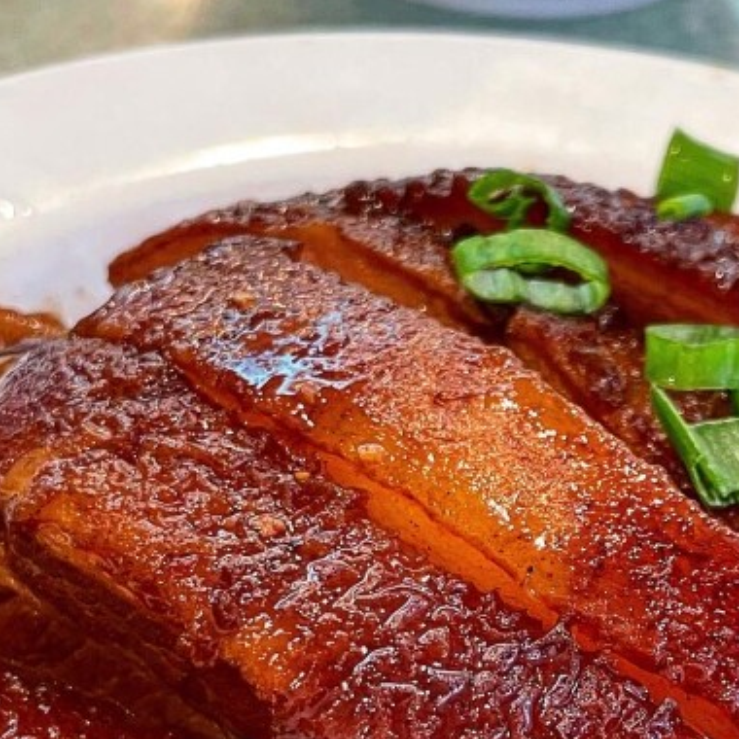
Operator: distance camera the green onion garnish at x=734, y=461
Robot: 25.6 cm
Operator: Could you estimate how far the pork belly skin at x=625, y=582 is from the camera?
Robot: 22.9 cm
Operator: How far is the chopped green onion at x=533, y=271 from me, looking through this camera?
Robot: 28.1 cm
Operator: Please determine how far apart the pork belly skin at x=625, y=582 and the green onion garnish at x=734, y=461 are.
Robot: 3.4 cm
Operator: How far into the scene is the surface at x=448, y=555, counting from the camera?
Robot: 23.2 cm
